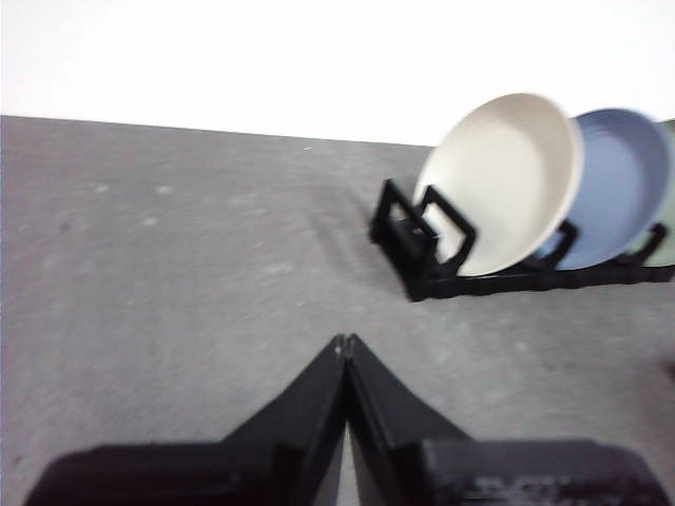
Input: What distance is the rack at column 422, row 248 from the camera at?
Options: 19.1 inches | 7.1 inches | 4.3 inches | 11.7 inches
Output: 19.1 inches
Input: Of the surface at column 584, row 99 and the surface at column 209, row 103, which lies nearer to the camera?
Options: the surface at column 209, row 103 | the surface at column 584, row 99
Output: the surface at column 209, row 103
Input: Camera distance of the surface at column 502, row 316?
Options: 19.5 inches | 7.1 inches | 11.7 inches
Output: 19.5 inches
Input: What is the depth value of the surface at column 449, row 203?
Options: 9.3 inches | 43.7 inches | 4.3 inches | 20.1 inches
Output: 20.1 inches
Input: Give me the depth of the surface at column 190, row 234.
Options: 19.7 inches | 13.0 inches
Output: 19.7 inches
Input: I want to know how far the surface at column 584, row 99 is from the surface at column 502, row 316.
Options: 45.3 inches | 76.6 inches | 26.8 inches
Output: 26.8 inches
